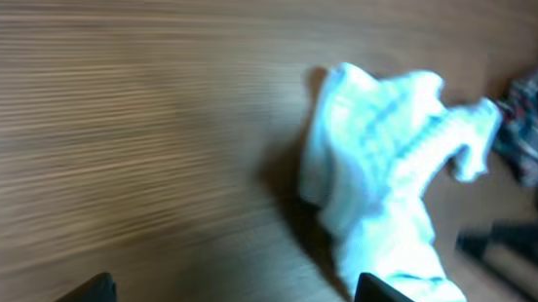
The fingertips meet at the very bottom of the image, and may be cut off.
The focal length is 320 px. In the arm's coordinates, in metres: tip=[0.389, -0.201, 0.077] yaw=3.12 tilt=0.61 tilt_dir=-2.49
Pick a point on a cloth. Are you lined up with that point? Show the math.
Cloth: at (522, 140)
Where the gripper would land if lowered vertically: (158, 224)
Offset right in the image ≈ 0.371 m
Offset up in the image ≈ 0.053 m
Image right, in the arm's axes = (cos(yaw), sin(yaw)) = (cos(3.12), sin(3.12)) = (-1.000, 0.022)
Image up, in the arm's axes = (-sin(yaw), cos(yaw)) = (-0.022, -1.000)
Move = offset right × image right + offset up × image up = 0.371 × (-1.000, 0.022) + 0.053 × (-0.022, -1.000) = (-0.372, -0.045) m
Target = tip + move = (0.389, -0.201) + (-0.372, -0.045) = (0.017, -0.246) m
Distance to move = √((-0.372)² + (-0.045)²) = 0.375 m
Lined up (within 0.02 m)? 0.375 ≥ 0.02, so no
